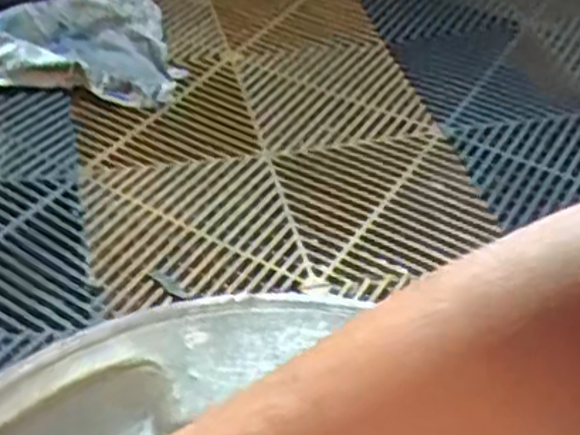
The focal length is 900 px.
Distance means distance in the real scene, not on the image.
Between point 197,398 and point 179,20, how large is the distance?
861 millimetres

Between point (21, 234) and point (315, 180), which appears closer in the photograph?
point (21, 234)

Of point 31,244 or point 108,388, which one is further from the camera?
point 31,244

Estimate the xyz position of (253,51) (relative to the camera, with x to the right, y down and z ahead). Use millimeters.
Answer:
(-44, -199, 1070)

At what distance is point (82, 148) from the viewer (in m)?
0.895

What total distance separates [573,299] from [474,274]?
0.032m

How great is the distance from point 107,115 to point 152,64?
0.325 feet

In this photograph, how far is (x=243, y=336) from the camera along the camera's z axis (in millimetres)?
384

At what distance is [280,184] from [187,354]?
1.651ft

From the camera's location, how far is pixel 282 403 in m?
0.287

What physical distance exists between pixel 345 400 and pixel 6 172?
659 millimetres

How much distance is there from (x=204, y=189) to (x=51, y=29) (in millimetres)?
287

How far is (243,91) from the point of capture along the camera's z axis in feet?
3.207

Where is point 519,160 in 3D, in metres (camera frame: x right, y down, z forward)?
(0.237, -0.059, 0.933)

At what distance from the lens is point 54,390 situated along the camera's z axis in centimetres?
35.0

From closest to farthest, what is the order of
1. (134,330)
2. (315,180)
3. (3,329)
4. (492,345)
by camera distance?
(492,345)
(134,330)
(3,329)
(315,180)

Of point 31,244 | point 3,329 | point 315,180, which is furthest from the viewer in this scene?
point 315,180

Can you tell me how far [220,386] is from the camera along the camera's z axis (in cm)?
40.2

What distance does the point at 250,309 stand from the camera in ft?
1.217

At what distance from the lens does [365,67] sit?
0.965 m

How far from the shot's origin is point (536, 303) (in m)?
0.279

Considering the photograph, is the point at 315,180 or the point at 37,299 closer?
the point at 37,299

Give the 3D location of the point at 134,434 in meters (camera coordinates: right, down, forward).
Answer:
(-0.068, 0.094, 0.388)
